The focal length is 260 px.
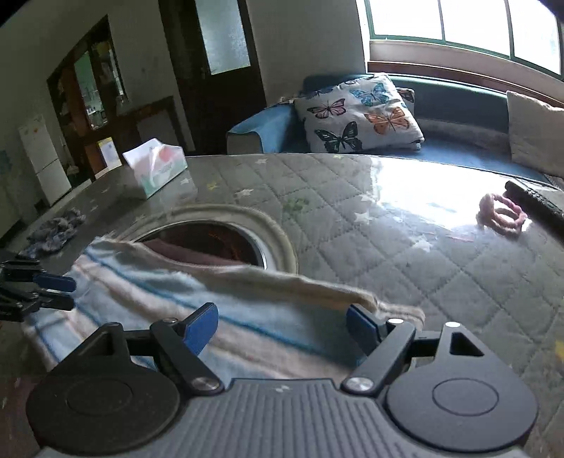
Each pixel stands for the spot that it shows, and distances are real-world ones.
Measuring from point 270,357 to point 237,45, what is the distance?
260.7cm

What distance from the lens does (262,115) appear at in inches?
52.85

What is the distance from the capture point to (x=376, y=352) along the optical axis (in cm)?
7.1

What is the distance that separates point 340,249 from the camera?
258 mm

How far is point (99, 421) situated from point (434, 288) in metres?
0.238

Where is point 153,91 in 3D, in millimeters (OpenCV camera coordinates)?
(-1301, -1549, 2095)

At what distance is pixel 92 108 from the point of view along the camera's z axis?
3088 mm

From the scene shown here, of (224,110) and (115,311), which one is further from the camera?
(224,110)

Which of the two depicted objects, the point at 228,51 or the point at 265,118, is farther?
the point at 228,51

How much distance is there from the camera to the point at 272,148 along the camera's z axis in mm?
1272

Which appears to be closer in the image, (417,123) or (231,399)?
(231,399)

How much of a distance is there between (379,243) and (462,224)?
11.3 cm

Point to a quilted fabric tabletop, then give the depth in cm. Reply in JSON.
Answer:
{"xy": [388, 229], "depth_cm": 26.8}

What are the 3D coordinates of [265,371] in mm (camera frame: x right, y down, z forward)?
(-10, 85, 160)

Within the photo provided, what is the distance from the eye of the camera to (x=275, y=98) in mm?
1786

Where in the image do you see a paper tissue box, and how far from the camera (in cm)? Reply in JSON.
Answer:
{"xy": [155, 169], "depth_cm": 44.1}

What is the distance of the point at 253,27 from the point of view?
1.451 meters

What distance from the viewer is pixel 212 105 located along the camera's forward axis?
87.80 inches

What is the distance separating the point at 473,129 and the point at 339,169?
1472 millimetres
